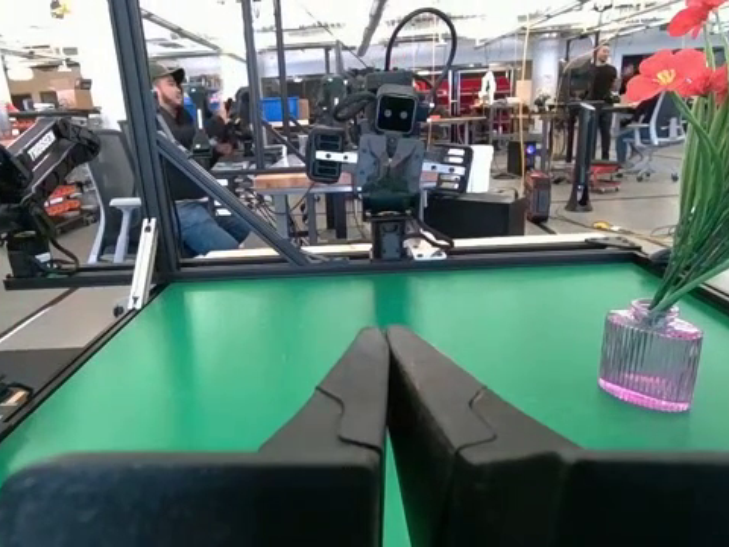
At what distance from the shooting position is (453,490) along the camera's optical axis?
0.064m

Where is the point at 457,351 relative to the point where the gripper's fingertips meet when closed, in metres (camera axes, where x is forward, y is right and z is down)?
(0.412, 0.094, 0.063)

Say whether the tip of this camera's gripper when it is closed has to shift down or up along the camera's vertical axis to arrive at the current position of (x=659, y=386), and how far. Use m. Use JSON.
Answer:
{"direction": "down", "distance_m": 0.072}

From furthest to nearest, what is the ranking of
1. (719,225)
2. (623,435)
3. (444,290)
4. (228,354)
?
(444,290), (228,354), (623,435), (719,225)

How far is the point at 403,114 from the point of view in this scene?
575 millimetres

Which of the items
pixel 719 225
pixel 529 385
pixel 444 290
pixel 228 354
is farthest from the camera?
pixel 444 290

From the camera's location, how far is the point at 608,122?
482.3 centimetres

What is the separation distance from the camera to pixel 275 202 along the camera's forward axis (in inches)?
81.94

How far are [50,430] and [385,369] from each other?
44.1 cm

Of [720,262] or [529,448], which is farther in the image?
[720,262]

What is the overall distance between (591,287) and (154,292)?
0.635 meters

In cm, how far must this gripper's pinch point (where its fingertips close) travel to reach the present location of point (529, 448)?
5.4

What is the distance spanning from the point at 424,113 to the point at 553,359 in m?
0.301

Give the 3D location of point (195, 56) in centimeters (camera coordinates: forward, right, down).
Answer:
(431.9, -153.2, -195.7)

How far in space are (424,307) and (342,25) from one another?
380.7 cm

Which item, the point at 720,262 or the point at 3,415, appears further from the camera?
the point at 3,415

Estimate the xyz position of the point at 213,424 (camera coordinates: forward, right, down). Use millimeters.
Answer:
(411, -129, 128)

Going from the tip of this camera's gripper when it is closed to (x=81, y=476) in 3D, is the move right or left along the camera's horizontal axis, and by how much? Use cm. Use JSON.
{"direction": "left", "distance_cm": 2.2}

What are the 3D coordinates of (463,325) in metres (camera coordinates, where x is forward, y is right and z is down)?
(0.584, 0.114, 0.060)

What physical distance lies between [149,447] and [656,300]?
0.415m

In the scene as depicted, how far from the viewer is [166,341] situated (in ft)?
1.893

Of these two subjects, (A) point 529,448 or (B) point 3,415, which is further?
(B) point 3,415

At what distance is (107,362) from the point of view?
526mm

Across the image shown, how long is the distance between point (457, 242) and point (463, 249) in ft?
0.179

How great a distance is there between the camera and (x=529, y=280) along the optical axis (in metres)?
0.723

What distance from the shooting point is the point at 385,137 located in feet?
1.954

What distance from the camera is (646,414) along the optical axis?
41.1 cm
